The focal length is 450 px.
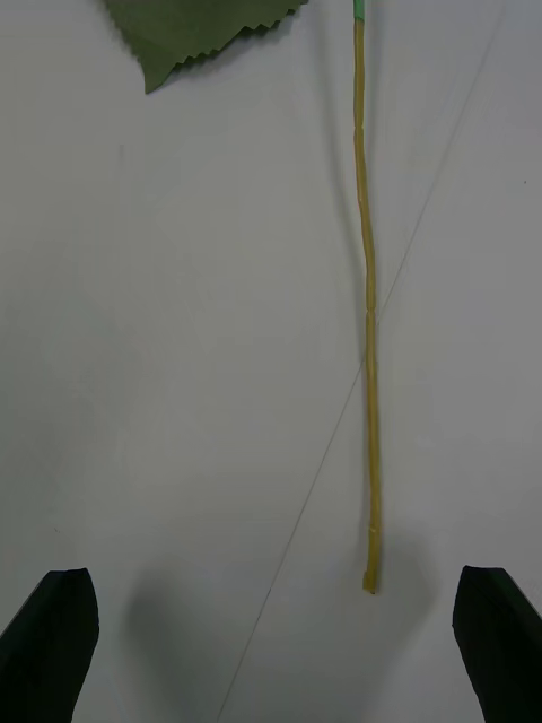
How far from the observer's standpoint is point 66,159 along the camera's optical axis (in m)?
0.138

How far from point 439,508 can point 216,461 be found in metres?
0.062

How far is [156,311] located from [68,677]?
8.9 cm

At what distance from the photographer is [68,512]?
0.126m

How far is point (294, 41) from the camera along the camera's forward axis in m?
0.137

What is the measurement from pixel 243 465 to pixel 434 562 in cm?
5.7

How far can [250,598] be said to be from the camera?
11.9 centimetres

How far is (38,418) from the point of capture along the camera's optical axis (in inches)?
5.09

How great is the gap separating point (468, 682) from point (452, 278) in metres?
0.107

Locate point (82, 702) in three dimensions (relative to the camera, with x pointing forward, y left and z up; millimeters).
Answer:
(119, 49, -92)

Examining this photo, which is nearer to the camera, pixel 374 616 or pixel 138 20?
pixel 374 616

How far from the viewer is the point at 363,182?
0.419 ft

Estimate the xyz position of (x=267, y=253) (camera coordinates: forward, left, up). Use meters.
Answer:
(0.130, -0.001, 0.032)

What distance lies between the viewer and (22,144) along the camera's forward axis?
0.140m

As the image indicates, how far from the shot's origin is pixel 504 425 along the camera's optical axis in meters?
0.119

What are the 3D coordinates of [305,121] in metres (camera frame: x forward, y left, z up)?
(0.134, -0.012, 0.073)

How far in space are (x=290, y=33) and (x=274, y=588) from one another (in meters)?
0.165

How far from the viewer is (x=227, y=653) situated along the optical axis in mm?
118

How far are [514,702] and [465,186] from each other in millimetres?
122
